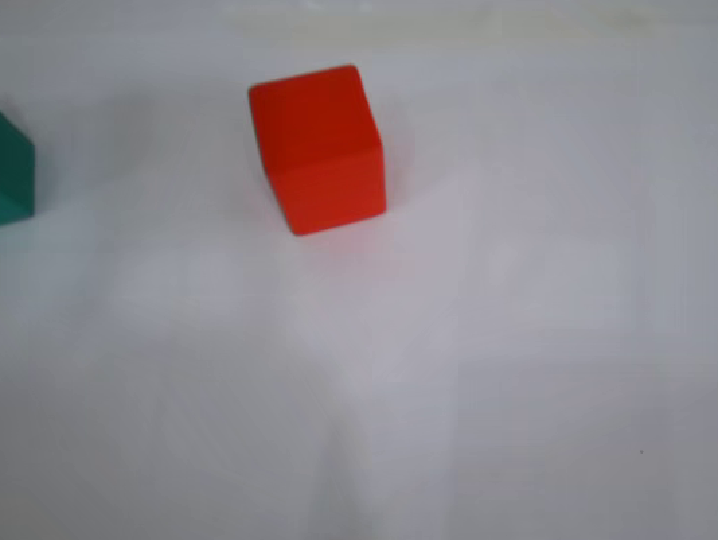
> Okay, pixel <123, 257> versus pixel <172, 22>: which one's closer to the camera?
pixel <123, 257>
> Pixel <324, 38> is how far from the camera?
19.0 cm
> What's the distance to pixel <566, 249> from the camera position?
15.5 cm
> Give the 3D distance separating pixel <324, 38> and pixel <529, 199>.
10.1 cm
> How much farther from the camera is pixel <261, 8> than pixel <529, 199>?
3.3 cm
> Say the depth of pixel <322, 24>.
19.2 cm
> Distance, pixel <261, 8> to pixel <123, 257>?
11.5 cm
